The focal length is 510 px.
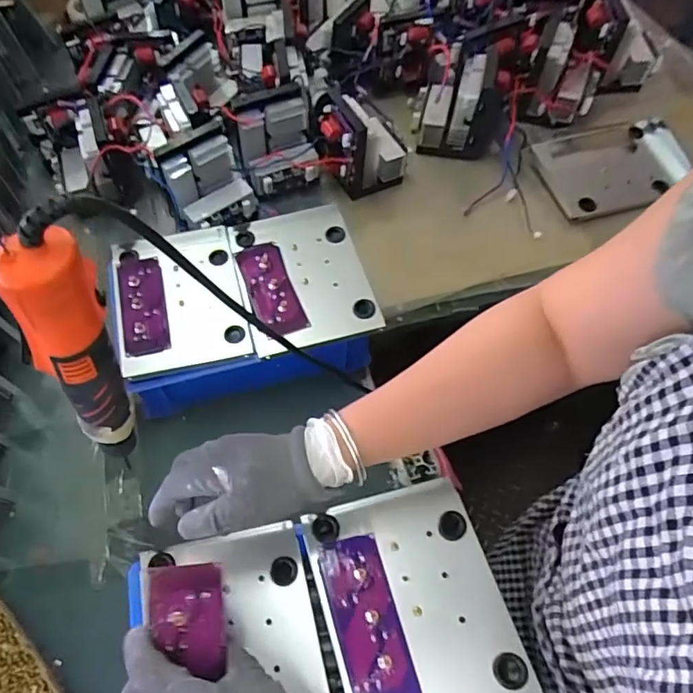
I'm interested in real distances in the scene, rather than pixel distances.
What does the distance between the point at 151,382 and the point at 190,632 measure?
0.291 metres

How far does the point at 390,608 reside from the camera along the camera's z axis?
16.90 inches

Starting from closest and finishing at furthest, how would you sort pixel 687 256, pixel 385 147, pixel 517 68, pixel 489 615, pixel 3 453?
pixel 687 256 < pixel 489 615 < pixel 3 453 < pixel 385 147 < pixel 517 68

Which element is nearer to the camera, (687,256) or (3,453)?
(687,256)

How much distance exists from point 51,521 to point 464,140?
815 millimetres

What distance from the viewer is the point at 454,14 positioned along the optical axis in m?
0.934

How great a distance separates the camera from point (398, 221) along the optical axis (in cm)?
87.7

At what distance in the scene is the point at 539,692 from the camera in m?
0.400

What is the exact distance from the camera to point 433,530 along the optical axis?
470 mm

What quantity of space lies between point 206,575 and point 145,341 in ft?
1.015

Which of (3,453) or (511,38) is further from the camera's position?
(511,38)

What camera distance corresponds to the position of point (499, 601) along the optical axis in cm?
43.7

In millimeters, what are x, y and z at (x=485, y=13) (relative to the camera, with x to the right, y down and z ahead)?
(213, -534, 935)

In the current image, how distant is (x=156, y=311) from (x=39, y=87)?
2.303 ft

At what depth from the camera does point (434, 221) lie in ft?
2.933

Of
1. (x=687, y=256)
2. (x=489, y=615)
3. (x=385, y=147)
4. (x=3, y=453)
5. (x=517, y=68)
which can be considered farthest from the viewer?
(x=517, y=68)

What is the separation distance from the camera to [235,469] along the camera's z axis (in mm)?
361

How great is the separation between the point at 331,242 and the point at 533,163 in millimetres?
397

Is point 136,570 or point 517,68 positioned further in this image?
point 517,68

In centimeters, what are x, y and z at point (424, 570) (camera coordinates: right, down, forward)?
(6.5, 20.0, 45.1)

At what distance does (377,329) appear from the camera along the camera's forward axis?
58.4 cm

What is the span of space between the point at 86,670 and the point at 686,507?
20.82 inches

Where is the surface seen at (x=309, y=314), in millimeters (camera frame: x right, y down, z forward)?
(-49, -34, 606)
